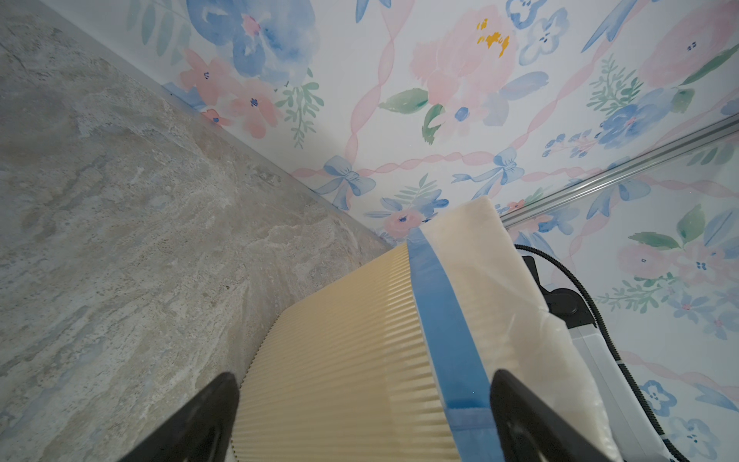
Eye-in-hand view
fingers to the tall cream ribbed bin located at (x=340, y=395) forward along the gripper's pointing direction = 6 cm
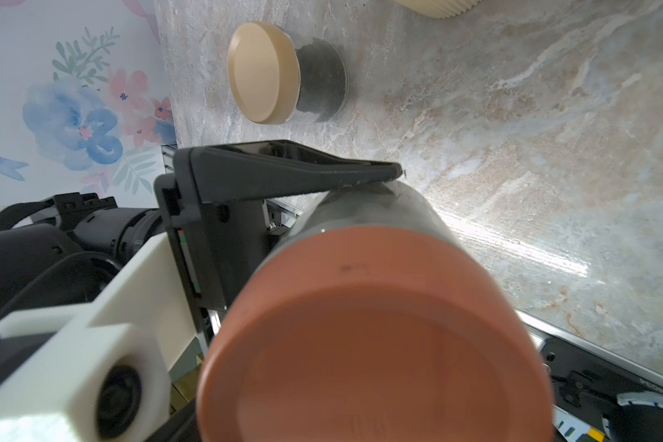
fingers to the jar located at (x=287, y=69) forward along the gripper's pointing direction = 23 cm
